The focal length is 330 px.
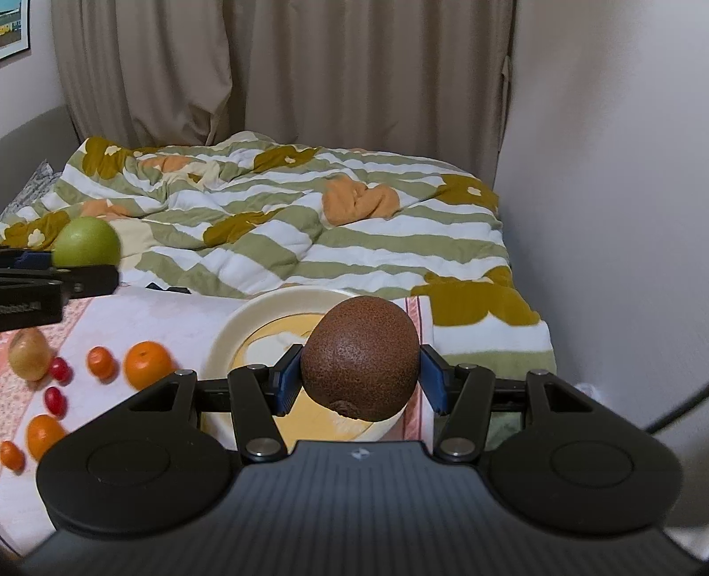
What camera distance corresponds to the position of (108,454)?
0.043m

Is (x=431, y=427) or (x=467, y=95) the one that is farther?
(x=467, y=95)

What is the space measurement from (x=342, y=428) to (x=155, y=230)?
77.1 cm

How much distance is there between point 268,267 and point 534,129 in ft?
2.888

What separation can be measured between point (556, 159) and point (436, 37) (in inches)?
27.33

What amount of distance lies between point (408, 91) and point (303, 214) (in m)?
0.768

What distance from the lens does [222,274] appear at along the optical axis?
0.643m

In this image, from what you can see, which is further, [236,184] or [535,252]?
[236,184]

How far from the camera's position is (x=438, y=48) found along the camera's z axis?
3.419 ft

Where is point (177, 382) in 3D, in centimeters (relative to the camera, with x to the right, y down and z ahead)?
(-5.2, 3.1, 8.1)

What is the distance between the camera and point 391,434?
10.73 inches

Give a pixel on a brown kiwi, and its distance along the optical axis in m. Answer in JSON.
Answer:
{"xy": [361, 355], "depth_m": 0.116}

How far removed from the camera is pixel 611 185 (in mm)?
525

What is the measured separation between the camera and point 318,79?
1170 millimetres

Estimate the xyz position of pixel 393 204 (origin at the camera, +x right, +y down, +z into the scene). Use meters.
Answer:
(0.095, -0.197, 0.899)

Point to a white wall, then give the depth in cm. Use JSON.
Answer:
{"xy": [612, 222], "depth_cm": 53.2}

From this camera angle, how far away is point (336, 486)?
0.047 meters

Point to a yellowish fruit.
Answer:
(30, 360)

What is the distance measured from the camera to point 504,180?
3.716 ft

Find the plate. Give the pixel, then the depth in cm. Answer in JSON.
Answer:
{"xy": [226, 337], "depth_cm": 31.9}

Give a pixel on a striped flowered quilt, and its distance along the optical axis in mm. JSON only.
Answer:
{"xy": [284, 222], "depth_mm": 770}
